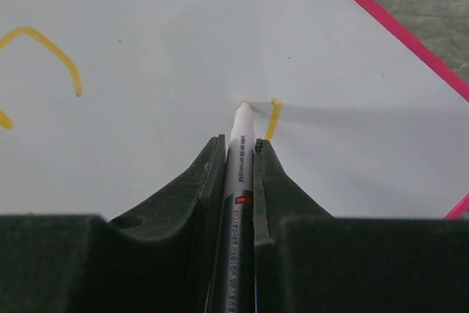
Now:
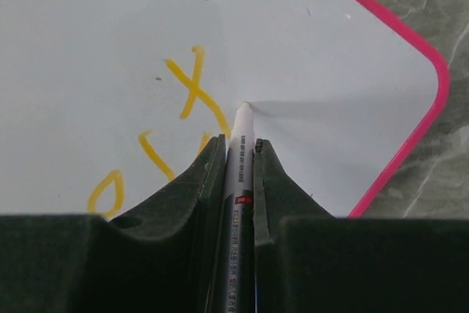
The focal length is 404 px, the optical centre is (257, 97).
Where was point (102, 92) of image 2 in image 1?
[186, 133]
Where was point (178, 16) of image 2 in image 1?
[260, 71]
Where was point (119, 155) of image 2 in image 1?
hidden
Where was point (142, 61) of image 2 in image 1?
[224, 109]
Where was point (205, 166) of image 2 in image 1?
on the gripper
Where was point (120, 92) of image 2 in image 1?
[201, 134]
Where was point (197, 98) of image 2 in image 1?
hidden
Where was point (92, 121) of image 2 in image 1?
[174, 158]
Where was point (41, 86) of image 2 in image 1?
[134, 125]
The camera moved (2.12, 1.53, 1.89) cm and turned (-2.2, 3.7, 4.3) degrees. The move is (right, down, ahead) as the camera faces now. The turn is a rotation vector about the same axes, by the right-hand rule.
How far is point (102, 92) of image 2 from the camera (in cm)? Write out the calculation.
In image 1: (186, 133)
Lens distortion: small
Without the rotation = (186, 133) rotated by (2.2, -3.7, -4.3) degrees = (161, 124)
Shift in x = 161 − 102 = 59 px
Pixels from centre = 161 − 257 = -96 px
Depth = (focal length × move right − pixels from centre × move ahead) / shift = (404 × 2.12 − (-96) × 1.89) / 59 = (856.48 − (-181.44)) / 59 = 1037.92 / 59 = 17.6 cm
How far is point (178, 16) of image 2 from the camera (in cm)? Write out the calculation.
In image 1: (260, 71)
Lens distortion: small
Without the rotation = (260, 71) rotated by (2.2, -3.7, -4.3) degrees = (231, 56)
Shift in x = 231 − 178 = 53 px
Pixels from centre = 231 − 257 = -26 px
Depth = (focal length × move right − pixels from centre × move ahead) / shift = (404 × 2.12 − (-26) × 1.89) / 53 = (856.48 − (-49.14)) / 53 = 905.62 / 53 = 17.1 cm
